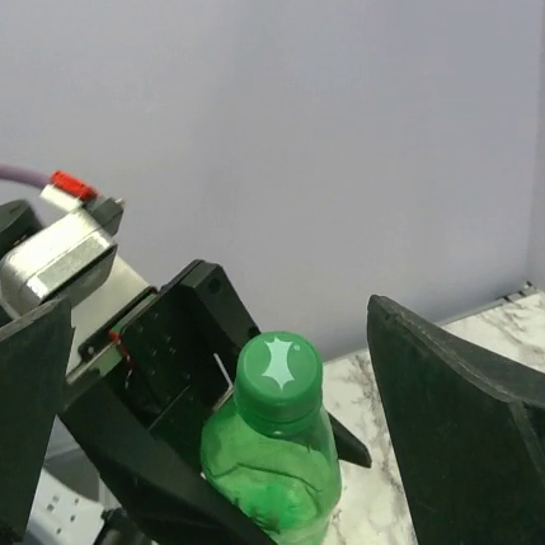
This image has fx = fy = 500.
If the photo is trimmed a little at a time from the top, which of the green cap at (x=280, y=367) or the green bottle at (x=268, y=455) gets cut off first?
=> the green cap
To crop the green cap at (x=280, y=367) out of the photo while keeping the green bottle at (x=268, y=455), which edge should you trim from: bottom or top?
=> top
